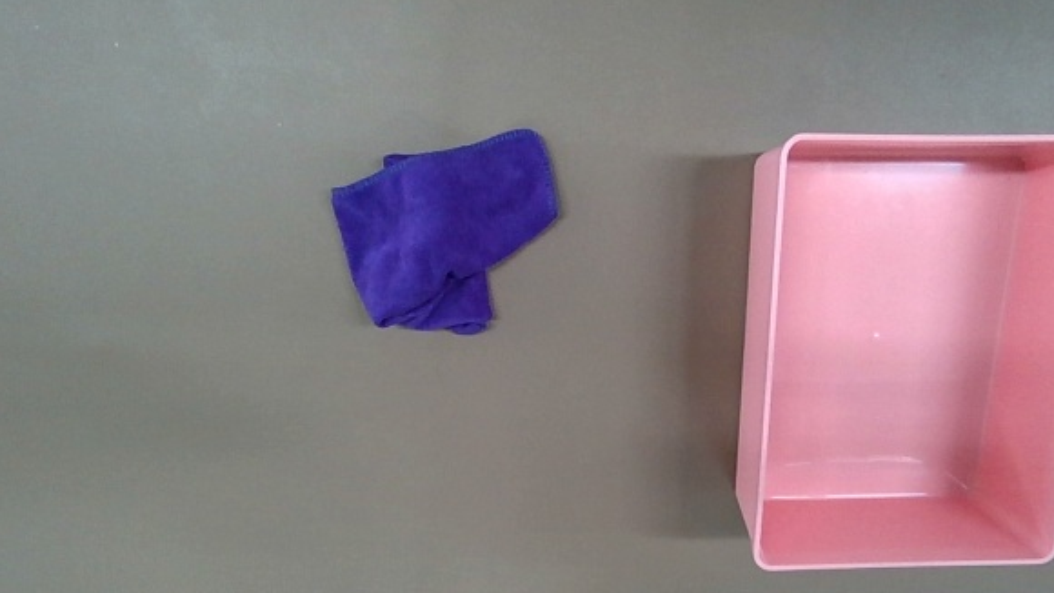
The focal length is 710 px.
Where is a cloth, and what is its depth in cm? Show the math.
Location: (446, 228)
Edge pixels: (348, 261), (555, 219)
Apparent span = sqrt((555 - 348)^2 + (261 - 219)^2) = 211 px
Real span ≈ 16.8 cm
Distance from the camera = focal length * real span / apparent span = 710 * 16.8 / 211 = 56.5 cm
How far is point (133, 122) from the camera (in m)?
0.538
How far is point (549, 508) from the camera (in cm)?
63.4
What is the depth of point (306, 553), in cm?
63.9
